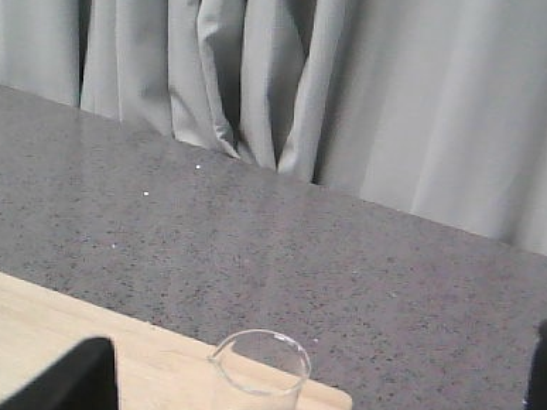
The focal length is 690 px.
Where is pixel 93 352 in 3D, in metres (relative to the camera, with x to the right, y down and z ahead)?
(-0.027, 0.022, 0.107)

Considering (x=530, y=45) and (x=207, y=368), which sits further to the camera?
(x=530, y=45)

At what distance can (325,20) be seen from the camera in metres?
0.672

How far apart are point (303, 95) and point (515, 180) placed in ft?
0.762

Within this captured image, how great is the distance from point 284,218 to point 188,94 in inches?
7.57

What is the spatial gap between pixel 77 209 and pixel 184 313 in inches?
6.56

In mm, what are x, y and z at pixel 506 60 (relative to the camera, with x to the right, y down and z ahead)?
(218, -136, 631)

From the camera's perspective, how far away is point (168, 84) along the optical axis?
78.3cm

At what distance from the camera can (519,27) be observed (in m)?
0.617

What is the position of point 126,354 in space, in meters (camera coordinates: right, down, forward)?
(-0.090, 0.091, 0.438)

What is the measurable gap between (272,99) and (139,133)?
0.530 ft

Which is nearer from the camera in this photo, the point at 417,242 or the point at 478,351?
the point at 478,351

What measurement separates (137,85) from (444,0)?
0.341m

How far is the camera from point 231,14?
2.283 ft

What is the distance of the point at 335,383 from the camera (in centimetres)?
46.8

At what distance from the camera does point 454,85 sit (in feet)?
2.139

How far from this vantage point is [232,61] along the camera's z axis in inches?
28.67

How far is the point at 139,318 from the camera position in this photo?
1.637 feet

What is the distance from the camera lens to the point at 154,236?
60.2cm

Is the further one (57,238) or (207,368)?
(57,238)

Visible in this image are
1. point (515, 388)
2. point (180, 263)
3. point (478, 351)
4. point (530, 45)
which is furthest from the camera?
point (530, 45)

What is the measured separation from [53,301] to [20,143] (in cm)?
29.4

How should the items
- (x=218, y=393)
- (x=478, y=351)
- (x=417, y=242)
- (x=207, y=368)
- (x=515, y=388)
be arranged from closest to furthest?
(x=218, y=393), (x=207, y=368), (x=515, y=388), (x=478, y=351), (x=417, y=242)
